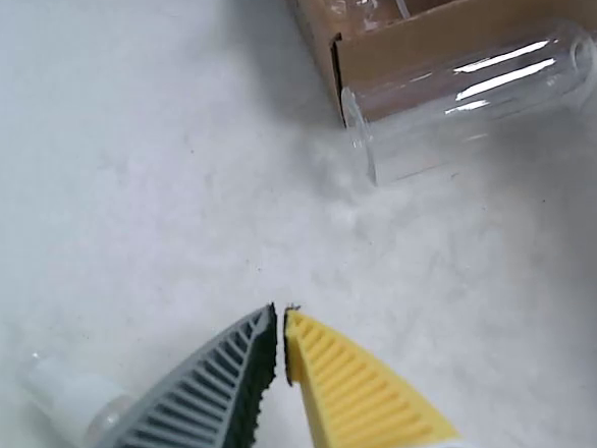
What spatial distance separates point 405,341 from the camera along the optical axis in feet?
0.554

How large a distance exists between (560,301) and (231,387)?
128mm

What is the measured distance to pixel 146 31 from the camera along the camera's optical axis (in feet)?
0.924

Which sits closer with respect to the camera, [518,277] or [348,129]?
[518,277]

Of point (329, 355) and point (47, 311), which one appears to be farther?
point (47, 311)

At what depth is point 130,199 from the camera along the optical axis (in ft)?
0.734

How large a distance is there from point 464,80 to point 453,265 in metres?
0.088

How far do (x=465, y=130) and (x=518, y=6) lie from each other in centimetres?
5.2

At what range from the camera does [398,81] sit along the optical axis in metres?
0.197

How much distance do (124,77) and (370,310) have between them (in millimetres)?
193

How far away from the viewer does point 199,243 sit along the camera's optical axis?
205 millimetres

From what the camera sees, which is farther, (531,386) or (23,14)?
(23,14)

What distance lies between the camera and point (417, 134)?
0.211 meters

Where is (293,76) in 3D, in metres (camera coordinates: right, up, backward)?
(-0.002, 0.077, -0.242)

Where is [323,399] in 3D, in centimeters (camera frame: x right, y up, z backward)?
(0.5, -3.7, -9.6)

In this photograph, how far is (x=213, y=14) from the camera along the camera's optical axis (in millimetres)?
277

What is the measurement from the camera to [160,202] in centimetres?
22.0
